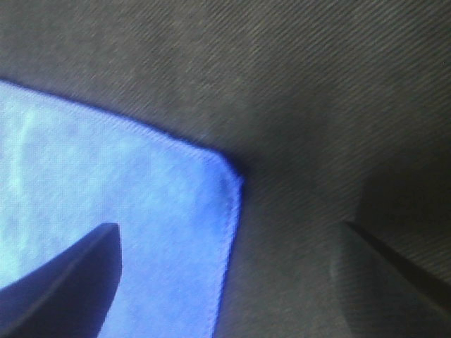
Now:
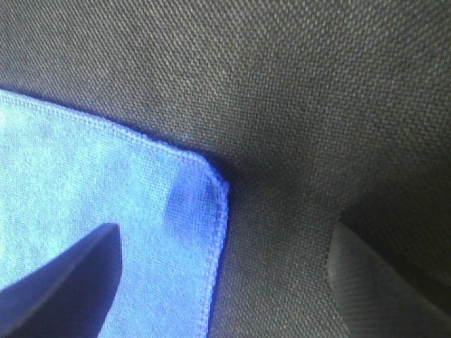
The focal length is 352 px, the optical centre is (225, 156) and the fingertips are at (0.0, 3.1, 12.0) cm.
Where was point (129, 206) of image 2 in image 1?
[148, 199]
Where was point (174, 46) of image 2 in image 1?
[194, 55]
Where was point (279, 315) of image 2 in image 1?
[282, 300]
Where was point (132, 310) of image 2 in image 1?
[146, 297]
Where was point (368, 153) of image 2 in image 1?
[366, 151]
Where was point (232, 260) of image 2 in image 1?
[242, 247]
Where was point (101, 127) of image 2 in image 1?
[124, 127]
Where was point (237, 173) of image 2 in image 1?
[249, 168]
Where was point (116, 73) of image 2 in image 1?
[140, 79]
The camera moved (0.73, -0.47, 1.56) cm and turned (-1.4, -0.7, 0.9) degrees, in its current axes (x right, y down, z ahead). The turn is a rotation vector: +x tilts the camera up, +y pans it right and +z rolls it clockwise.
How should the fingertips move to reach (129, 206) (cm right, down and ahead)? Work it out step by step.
Match in image 1: (148, 199)
Lens distortion: small
With the camera's turn undone = (148, 199) rotated by (1.4, 0.7, -0.9) degrees = (153, 191)
Shift in x = 153 - 129 = 24 px
Pixels from centre = 153 - 225 = -72 px
Depth = (focal length · move right - pixels from centre · move ahead) / shift = (352 · 0.73 - (-72) · 1.56) / 24 = (256.96 - (-112.32)) / 24 = 369.28 / 24 = 15.4 cm
Right of the camera = (x - centre x) · depth / focal length = (129 - 225) · 15.4 / 352 = -4.2 cm
Down from the camera = (y - centre y) · depth / focal length = (206 - 156) · 15.4 / 352 = 2.2 cm
Offset = (right, down, depth) - fingertips = (-4.2, 2.2, 15.4) - (0.0, 3.1, 12.0) = (-4.2, -0.9, 3.4) cm
Between the fingers? no
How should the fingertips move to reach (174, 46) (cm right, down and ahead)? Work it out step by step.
Match in image 1: (194, 55)
Lens distortion: small
With the camera's turn undone = (194, 55) rotated by (1.4, 0.7, -0.9) degrees = (196, 46)
Shift in x = 196 - 174 = 22 px
Pixels from centre = 196 - 225 = -29 px
Depth = (focal length · move right - pixels from centre · move ahead) / shift = (352 · 0.73 - (-29) · 1.56) / 22 = (256.96 - (-45.24)) / 22 = 302.2 / 22 = 13.7 cm
Right of the camera = (x - centre x) · depth / focal length = (174 - 225) · 13.7 / 352 = -2.0 cm
Down from the camera = (y - centre y) · depth / focal length = (46 - 156) · 13.7 / 352 = -4.3 cm
Offset = (right, down, depth) - fingertips = (-2.0, -4.3, 13.7) - (0.0, 3.1, 12.0) = (-2.0, -7.4, 1.7) cm
Between the fingers? no
